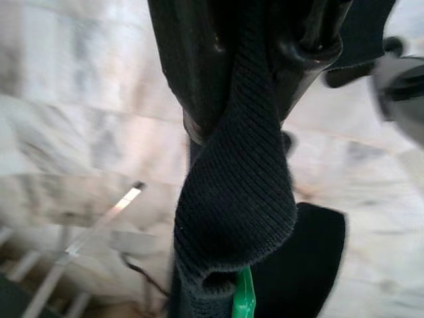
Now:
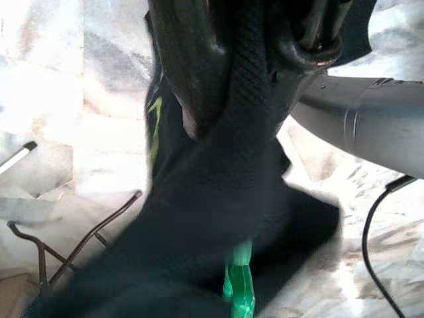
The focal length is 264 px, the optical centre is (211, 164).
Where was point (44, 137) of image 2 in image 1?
[150, 178]
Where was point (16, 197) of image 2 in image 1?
[127, 231]
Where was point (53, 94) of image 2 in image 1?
[158, 139]
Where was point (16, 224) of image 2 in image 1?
[126, 255]
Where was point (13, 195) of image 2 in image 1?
[124, 229]
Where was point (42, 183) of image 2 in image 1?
[147, 218]
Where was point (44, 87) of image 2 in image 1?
[151, 134]
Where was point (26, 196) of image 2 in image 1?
[134, 230]
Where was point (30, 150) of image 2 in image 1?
[139, 190]
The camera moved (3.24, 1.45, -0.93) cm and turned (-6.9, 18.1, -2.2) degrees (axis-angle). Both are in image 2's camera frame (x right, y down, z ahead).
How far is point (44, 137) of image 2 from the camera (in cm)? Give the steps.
Same point in image 1: (150, 178)
Lens distortion: small
Corrected for the turn = (150, 178) rotated by (6.9, -18.1, 2.2) degrees = (51, 141)
Shift in x = 51 - 44 = 7 px, too small to triangulate
Estimated depth: about 86.3 cm
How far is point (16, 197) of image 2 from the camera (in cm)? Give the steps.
Same point in image 1: (127, 231)
Lens distortion: small
Corrected for the turn = (127, 231) rotated by (6.9, -18.1, 2.2) degrees = (22, 201)
Shift in x = 22 - 16 = 6 px, too small to triangulate
Estimated depth: about 100.9 cm
